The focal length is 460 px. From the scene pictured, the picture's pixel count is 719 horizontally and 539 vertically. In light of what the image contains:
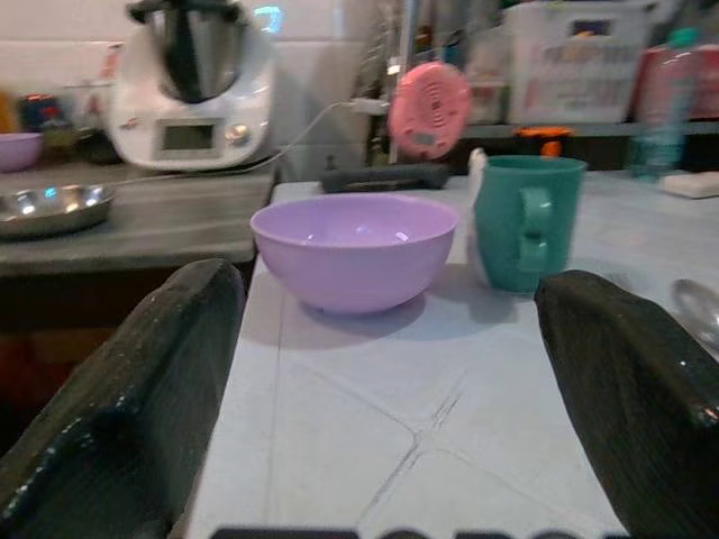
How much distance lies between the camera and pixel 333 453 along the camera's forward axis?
206 millimetres

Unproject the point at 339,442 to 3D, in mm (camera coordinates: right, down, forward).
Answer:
(-9, 85, 212)

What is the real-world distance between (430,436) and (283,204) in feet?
0.726

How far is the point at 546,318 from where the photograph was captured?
0.100 m

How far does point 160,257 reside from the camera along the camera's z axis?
477 mm

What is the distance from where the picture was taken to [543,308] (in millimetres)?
101

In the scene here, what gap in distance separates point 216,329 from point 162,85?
938 mm

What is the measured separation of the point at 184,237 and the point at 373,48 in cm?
61.9

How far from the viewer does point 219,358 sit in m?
0.086

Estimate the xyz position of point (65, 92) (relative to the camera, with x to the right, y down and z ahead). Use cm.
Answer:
(-65.9, -37.7, 102.5)

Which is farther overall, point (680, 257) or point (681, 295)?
point (680, 257)

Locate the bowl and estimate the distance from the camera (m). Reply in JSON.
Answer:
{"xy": [354, 250], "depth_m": 0.268}

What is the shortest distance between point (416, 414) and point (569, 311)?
0.157m

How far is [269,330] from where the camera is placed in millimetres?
315

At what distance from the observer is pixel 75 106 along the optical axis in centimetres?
102.2

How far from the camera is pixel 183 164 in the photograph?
82.5 cm

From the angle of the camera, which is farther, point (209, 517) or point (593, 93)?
point (593, 93)

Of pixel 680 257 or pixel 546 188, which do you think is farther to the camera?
pixel 680 257
